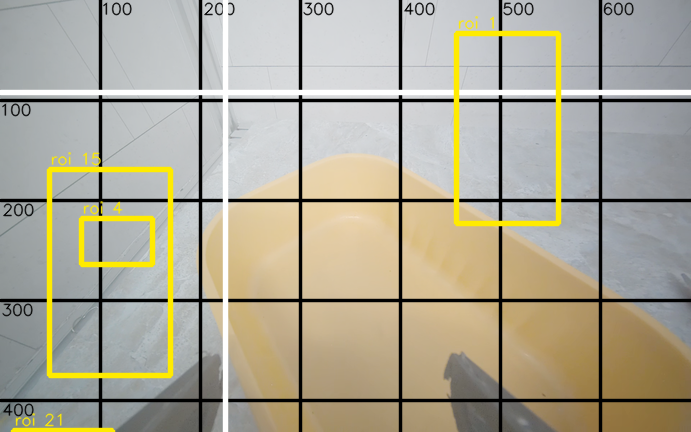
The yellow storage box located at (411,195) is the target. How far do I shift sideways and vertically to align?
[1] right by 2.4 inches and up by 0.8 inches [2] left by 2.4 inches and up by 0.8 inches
[1]

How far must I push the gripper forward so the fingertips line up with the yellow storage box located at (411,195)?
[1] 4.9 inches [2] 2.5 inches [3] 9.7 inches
[1]

